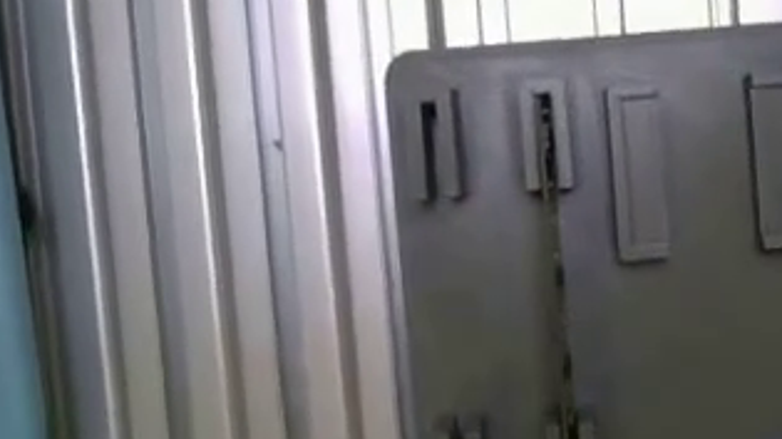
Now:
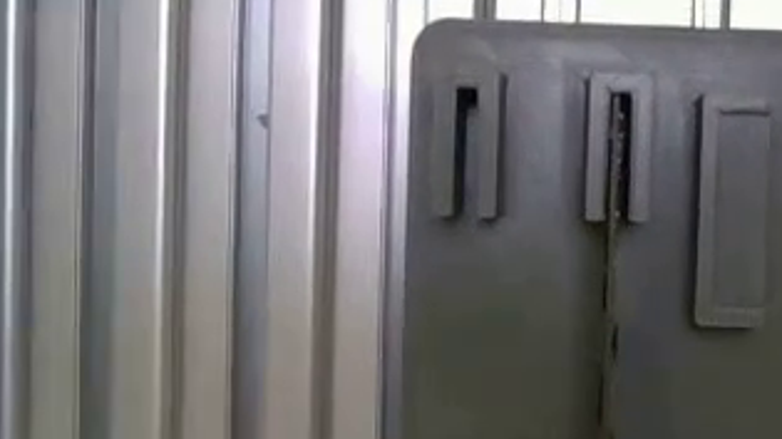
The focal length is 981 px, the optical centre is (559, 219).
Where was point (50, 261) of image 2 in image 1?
[129, 270]
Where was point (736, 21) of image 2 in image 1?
[629, 27]
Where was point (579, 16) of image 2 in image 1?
[510, 37]
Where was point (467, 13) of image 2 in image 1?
[424, 45]
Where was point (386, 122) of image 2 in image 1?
[371, 135]
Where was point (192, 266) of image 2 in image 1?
[236, 262]
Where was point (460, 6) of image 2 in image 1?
[418, 40]
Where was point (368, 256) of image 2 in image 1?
[370, 239]
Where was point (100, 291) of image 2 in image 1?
[169, 289]
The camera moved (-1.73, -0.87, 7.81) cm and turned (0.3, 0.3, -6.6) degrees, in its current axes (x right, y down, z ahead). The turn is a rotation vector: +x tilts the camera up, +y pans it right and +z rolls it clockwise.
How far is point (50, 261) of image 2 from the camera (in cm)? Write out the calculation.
Same point in image 1: (129, 270)
Lens distortion: small
Without the rotation = (129, 270) rotated by (-0.3, -0.3, 6.6) degrees = (119, 225)
Disparity in x = 119 - 50 = 69 px
Pixels from centre = 119 - 559 = -440 px
Depth = (focal length * move right - pixels from centre * move ahead) / disparity = (981 * (-1.73) - (-440) * 7.81) / 69 = (-1697.13 - (-3436.4)) / 69 = 1739.27 / 69 = 25.2 cm
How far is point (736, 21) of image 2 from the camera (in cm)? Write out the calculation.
Same point in image 1: (629, 27)
Lens distortion: small
Without the rotation = (629, 27) rotated by (-0.3, -0.3, 6.6) degrees = (645, 41)
Disparity in x = 645 - 736 = -91 px
Pixels from centre = 645 - 559 = 86 px
Depth = (focal length * move right - pixels from centre * move ahead) / disparity = (981 * (-1.73) - 86 * 7.81) / (-91) = (-1697.13 - 671.66) / (-91) = -2368.79 / (-91) = 26.0 cm
